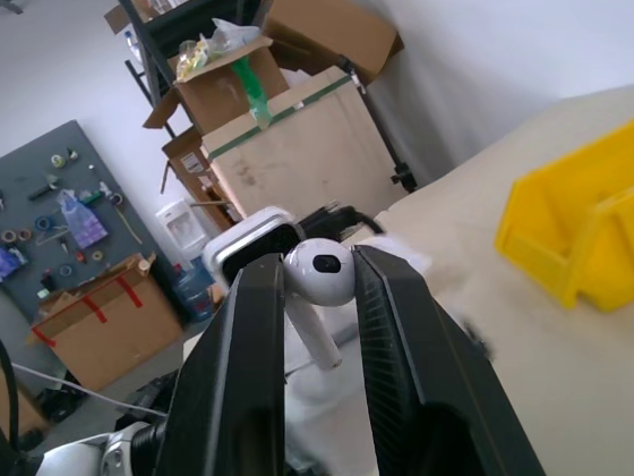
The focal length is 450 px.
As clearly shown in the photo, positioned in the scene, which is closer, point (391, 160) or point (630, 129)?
point (630, 129)

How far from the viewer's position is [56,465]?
0.27 meters

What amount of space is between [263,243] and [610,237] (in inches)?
9.06

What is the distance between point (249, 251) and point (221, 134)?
85.9 centimetres

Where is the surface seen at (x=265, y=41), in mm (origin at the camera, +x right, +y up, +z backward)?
(-116, 440, -981)

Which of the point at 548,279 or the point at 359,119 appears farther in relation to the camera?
the point at 359,119

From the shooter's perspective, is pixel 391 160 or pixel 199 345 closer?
pixel 199 345

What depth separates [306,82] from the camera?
1.04 metres

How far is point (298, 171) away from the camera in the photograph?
106.3 centimetres

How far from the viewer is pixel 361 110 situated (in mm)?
1085

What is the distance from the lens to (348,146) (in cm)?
108.7

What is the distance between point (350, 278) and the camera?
0.10 meters

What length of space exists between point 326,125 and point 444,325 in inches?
40.76

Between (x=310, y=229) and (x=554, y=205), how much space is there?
0.894ft

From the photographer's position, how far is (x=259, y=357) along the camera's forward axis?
6.3cm

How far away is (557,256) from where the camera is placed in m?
0.32

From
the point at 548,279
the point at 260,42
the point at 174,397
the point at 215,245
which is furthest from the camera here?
the point at 260,42

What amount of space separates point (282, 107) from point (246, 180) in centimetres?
19.2

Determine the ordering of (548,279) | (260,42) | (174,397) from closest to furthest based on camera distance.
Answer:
(174,397)
(548,279)
(260,42)

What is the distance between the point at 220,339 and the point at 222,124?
1028 mm

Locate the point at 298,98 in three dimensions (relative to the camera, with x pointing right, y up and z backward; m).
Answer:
(-0.045, 0.329, -1.040)

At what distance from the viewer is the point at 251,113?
1017mm

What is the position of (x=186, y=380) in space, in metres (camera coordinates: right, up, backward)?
(-0.019, -0.021, -0.065)
